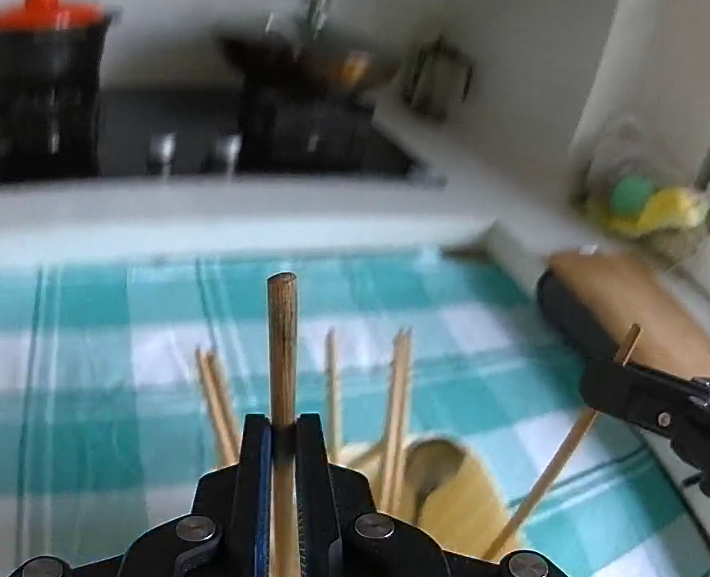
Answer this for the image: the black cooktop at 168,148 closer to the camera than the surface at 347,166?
yes
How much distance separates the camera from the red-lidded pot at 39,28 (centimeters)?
roughly 49.1 cm
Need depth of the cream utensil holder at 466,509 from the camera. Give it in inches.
roughly 10.3 in
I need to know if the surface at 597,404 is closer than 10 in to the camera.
yes
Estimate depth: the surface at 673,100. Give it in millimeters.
roughly 770 mm
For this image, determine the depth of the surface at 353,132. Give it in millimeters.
roughly 805 mm
